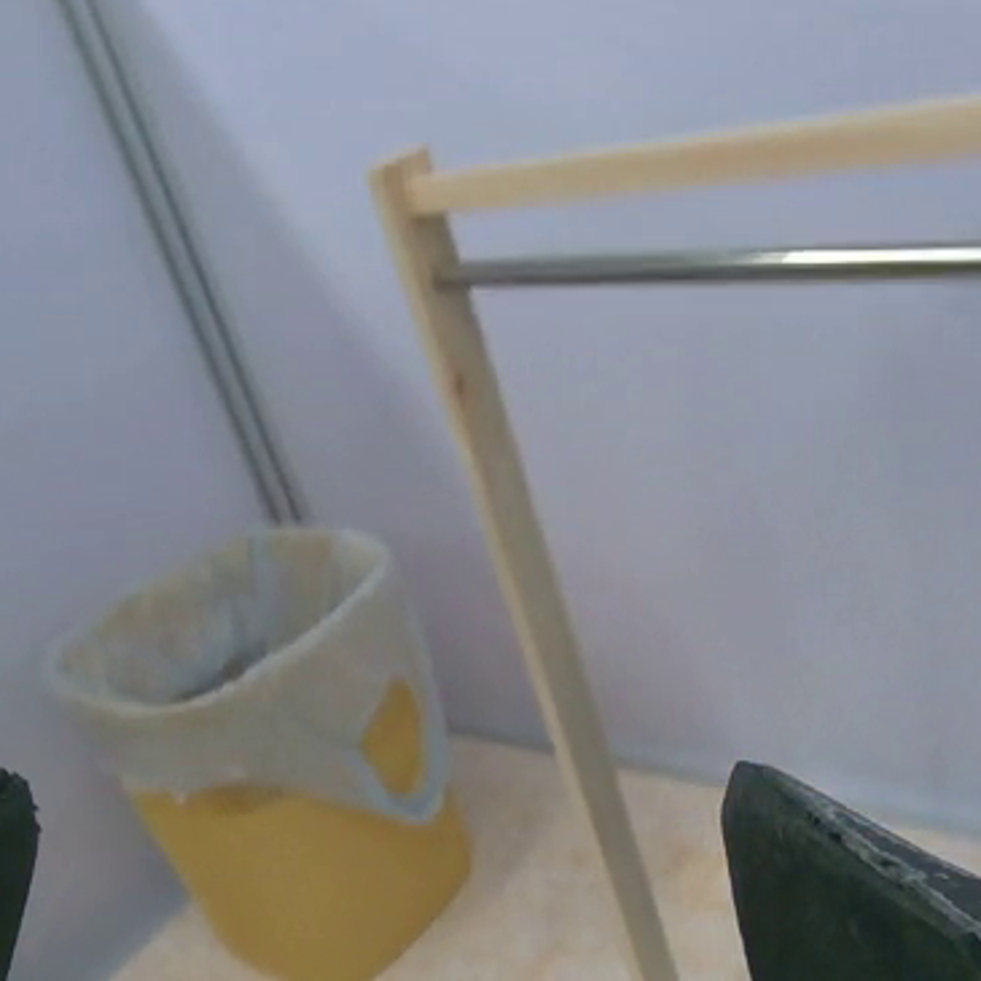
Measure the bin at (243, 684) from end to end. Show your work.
True size ≈ 36.3 cm
Endpoints: (185, 567), (424, 928)
Size in the image = √((424 − 185)² + (928 − 567)²) = 433 px
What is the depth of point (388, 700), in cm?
84.4
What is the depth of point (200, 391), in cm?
112.0
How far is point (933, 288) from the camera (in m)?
0.71
